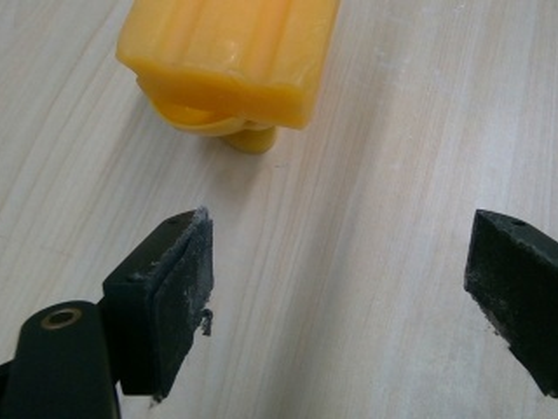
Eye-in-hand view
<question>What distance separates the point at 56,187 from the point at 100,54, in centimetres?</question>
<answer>about 8.7 cm</answer>
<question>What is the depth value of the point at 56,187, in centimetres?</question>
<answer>about 21.6 cm</answer>
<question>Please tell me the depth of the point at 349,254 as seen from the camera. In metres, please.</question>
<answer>about 0.194 m</answer>
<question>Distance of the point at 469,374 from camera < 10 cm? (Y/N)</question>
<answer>N</answer>
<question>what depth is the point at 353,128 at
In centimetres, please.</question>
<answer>about 21.4 cm</answer>
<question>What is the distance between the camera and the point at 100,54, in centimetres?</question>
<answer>about 24.0 cm</answer>
